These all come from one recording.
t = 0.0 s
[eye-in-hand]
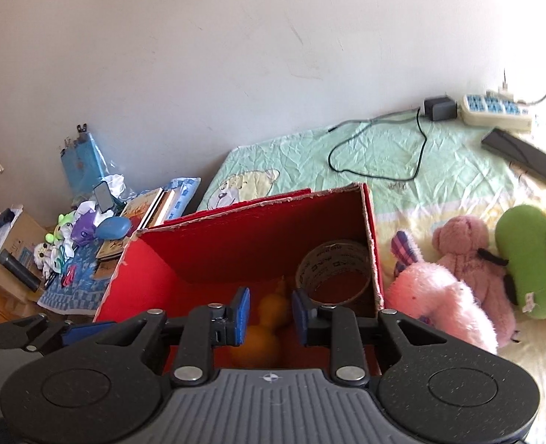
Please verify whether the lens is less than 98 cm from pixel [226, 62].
yep

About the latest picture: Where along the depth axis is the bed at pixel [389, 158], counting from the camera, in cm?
45.0

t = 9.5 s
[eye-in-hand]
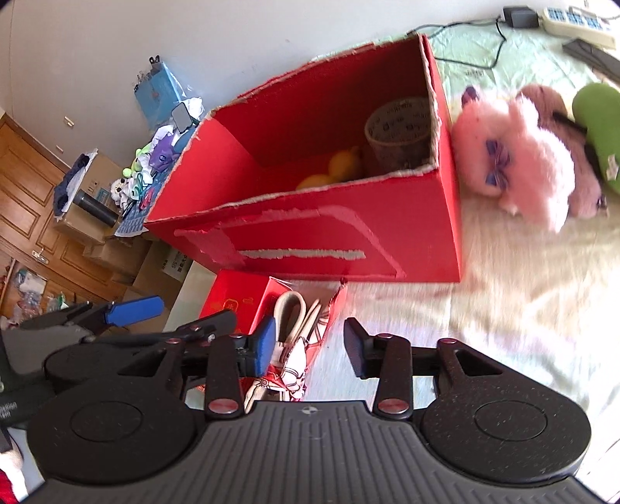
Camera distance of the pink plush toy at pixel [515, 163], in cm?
14.9

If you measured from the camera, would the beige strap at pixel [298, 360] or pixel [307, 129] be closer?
beige strap at pixel [298, 360]

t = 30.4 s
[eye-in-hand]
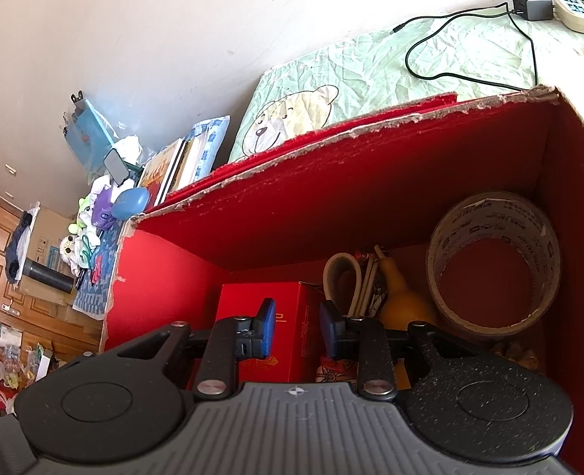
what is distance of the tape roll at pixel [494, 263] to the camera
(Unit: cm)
16.5

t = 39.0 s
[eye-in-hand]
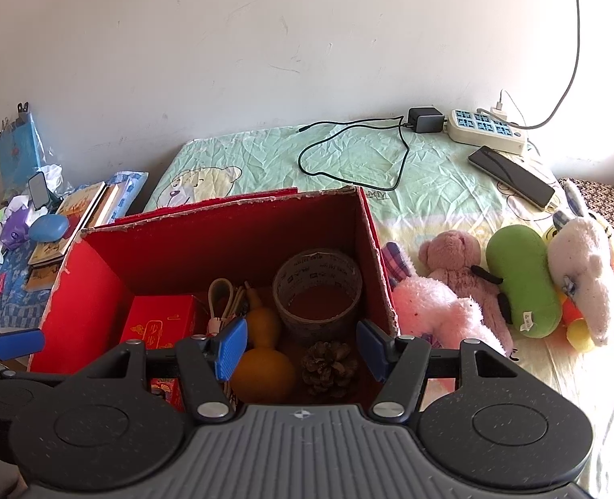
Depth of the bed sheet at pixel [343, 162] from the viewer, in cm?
48.4

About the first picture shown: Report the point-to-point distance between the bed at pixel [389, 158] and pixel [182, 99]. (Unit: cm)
50.4

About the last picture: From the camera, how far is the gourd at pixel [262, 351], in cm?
24.1

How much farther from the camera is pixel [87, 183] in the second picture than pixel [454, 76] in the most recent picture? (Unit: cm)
45.9

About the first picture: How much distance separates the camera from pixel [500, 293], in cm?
19.6

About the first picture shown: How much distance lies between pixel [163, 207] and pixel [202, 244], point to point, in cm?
35.2

